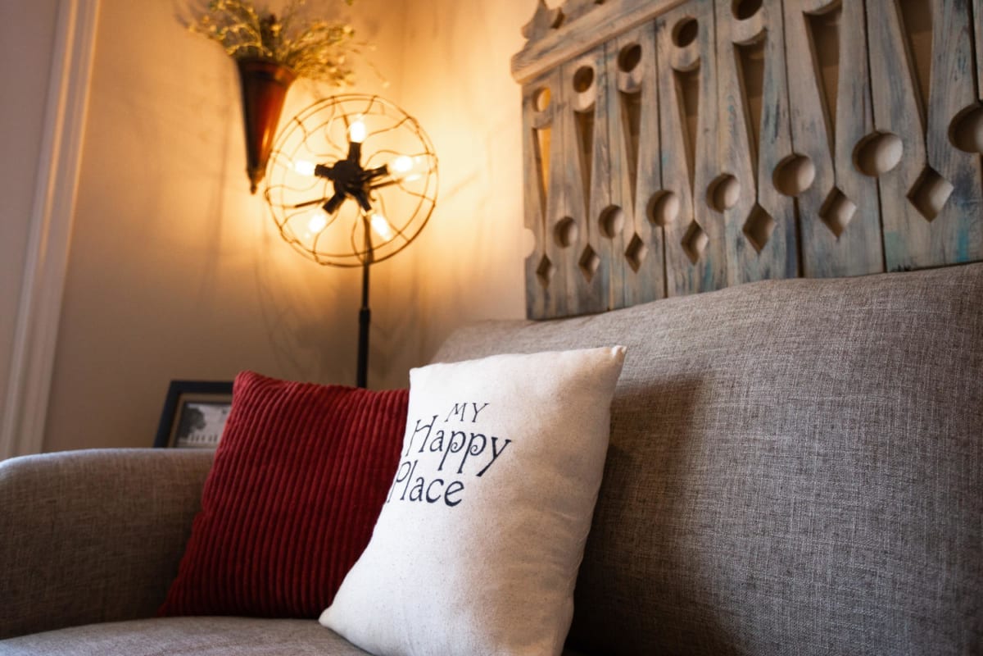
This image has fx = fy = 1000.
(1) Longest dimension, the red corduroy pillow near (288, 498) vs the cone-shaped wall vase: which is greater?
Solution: red corduroy pillow
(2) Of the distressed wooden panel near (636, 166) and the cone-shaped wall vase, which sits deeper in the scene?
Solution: cone-shaped wall vase
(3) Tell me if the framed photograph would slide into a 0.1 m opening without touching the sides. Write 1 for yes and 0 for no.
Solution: 0
